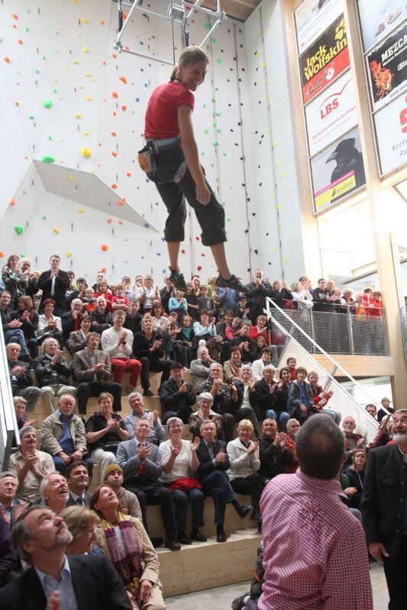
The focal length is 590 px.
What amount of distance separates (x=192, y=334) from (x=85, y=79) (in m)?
6.25

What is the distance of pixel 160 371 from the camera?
23.1 ft

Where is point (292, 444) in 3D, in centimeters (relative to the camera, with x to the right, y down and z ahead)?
(85, 134, 573)

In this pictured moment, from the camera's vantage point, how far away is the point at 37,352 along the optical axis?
255 inches

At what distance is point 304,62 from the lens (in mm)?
13461

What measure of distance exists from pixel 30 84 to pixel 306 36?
6.36 m

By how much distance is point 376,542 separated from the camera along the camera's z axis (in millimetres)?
2764

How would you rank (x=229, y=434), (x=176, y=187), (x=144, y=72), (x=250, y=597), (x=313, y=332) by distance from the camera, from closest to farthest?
1. (x=250, y=597)
2. (x=176, y=187)
3. (x=229, y=434)
4. (x=313, y=332)
5. (x=144, y=72)

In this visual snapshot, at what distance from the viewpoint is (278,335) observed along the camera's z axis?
847 cm

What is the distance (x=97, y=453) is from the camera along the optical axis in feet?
16.8

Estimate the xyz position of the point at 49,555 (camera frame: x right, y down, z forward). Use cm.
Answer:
(-55, 89, 211)

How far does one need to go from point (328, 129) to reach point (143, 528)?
1068 cm

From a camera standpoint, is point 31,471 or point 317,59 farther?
point 317,59

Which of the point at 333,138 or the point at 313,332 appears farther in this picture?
the point at 333,138

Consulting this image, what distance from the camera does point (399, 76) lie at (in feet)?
36.9

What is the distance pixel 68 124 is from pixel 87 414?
6924 millimetres

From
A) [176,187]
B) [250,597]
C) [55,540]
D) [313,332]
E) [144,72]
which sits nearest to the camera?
[55,540]

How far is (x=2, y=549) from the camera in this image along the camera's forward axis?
2.95 metres

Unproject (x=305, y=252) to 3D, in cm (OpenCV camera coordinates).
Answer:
(214, -112, 1252)

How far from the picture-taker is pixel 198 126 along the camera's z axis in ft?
38.4

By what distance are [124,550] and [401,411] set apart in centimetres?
184

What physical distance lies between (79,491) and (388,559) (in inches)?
83.2

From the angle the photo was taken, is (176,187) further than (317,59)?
No
